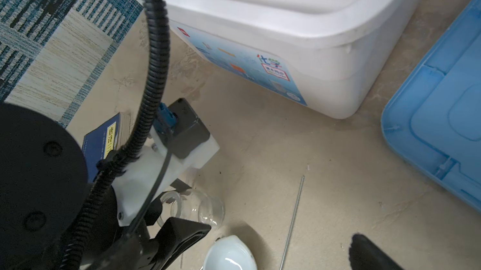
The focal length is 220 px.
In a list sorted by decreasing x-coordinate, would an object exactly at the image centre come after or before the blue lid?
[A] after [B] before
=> [A] after
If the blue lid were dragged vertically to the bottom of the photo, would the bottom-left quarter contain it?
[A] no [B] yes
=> [A] no
